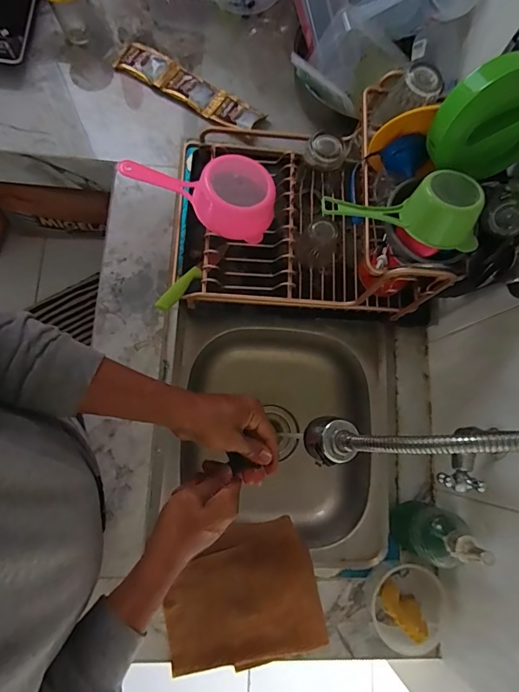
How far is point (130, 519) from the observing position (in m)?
0.626

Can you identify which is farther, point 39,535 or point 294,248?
point 294,248

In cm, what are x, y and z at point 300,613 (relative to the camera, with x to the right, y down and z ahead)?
(6.0, 39.1, 60.6)

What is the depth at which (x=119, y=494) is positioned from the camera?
62.3 cm

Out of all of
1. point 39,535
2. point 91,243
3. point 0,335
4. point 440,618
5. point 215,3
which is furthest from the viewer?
point 91,243

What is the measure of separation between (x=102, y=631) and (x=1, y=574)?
0.187 metres

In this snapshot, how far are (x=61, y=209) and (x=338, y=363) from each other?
993 mm

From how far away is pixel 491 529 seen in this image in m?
0.543

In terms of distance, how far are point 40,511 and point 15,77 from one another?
2.589 ft

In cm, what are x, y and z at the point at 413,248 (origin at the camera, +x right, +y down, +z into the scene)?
(18.2, -11.5, 49.1)

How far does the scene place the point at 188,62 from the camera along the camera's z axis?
0.800 m

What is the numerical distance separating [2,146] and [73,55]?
229mm

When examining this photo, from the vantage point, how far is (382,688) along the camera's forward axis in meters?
1.277

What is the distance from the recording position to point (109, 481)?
0.629m

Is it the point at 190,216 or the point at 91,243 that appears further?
the point at 91,243

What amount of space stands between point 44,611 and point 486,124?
62.3 centimetres

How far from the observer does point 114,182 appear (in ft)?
2.380

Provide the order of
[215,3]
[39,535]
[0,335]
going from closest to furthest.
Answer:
[39,535] < [0,335] < [215,3]

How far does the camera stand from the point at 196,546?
45.1cm

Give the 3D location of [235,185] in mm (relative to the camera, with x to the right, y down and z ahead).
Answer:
(-36, -243, 627)

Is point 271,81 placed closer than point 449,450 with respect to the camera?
No

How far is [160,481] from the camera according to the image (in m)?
0.641

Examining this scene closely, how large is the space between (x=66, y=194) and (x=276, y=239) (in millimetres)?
842
